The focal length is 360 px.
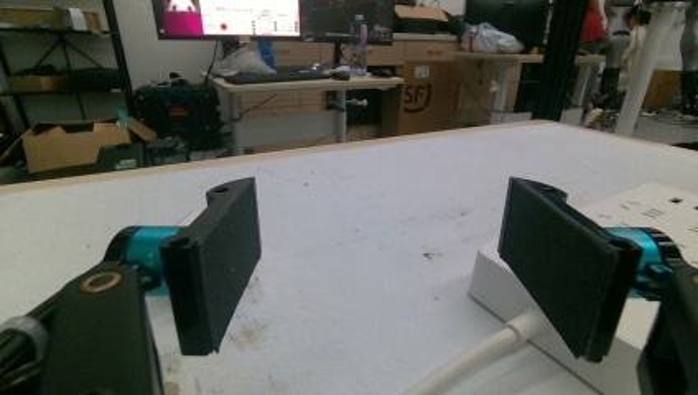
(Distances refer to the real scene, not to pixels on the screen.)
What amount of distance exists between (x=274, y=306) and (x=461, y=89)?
2.873 m

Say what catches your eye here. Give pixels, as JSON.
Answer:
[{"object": "cable", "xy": [486, 359]}]

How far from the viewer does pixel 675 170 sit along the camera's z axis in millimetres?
418

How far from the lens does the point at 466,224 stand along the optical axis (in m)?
0.285

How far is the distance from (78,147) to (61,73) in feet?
2.477

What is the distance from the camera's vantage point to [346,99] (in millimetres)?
2019

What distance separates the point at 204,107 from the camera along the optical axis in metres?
2.632

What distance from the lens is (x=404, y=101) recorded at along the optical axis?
2.591 metres

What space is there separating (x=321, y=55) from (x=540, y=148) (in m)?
2.235

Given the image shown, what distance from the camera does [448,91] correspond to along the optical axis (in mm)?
2721

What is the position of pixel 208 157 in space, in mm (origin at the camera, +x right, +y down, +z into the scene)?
(-1029, -295, 2603)

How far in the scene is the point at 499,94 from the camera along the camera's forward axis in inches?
87.38

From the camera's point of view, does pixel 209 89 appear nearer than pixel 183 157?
No

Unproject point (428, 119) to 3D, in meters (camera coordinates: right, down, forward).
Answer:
(0.610, -0.600, 2.742)

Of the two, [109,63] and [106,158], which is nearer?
[106,158]

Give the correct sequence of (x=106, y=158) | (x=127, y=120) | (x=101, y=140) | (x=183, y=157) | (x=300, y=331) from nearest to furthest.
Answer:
(x=300, y=331)
(x=106, y=158)
(x=183, y=157)
(x=101, y=140)
(x=127, y=120)

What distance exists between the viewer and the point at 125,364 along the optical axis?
0.046 metres

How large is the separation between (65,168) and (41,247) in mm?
2237
